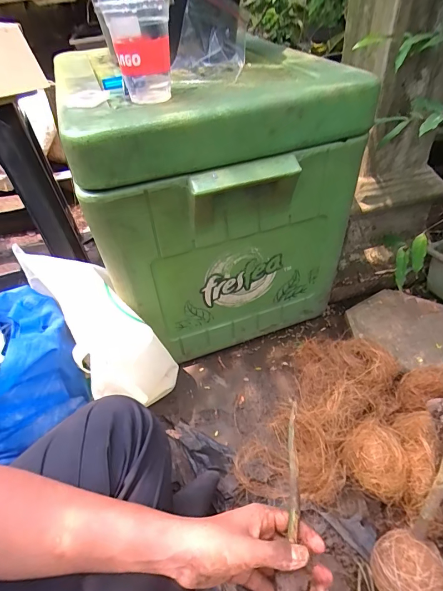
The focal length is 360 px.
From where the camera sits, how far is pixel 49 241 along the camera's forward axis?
90.2 cm

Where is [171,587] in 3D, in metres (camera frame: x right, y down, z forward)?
(-0.055, 0.320, 0.395)

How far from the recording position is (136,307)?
60.1cm

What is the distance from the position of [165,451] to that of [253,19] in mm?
1445

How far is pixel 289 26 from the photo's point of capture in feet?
4.967

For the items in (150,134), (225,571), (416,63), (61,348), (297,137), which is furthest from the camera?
(416,63)

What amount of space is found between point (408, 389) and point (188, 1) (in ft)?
2.265

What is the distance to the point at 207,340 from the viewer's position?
0.721 m

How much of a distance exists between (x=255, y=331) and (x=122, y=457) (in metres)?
0.413

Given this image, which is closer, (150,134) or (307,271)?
(150,134)

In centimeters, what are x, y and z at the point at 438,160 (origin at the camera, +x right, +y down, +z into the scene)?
(71.3, -44.4, 118.3)

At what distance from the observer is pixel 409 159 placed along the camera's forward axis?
0.775m

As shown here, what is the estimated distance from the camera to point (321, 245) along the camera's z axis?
649 millimetres

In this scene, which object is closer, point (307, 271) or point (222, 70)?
point (222, 70)

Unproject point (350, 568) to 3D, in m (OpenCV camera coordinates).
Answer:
(0.174, 0.370, 0.488)

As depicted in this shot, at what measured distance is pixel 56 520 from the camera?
0.327 meters

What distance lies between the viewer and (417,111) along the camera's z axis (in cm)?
70.8

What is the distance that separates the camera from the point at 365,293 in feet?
2.741

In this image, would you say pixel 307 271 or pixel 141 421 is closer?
pixel 141 421

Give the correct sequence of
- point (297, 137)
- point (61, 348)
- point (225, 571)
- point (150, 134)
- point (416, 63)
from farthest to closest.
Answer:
point (416, 63) → point (61, 348) → point (297, 137) → point (150, 134) → point (225, 571)

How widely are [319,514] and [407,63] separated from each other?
2.497ft

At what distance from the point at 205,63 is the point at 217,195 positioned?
27.7 centimetres

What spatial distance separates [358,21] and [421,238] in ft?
1.424
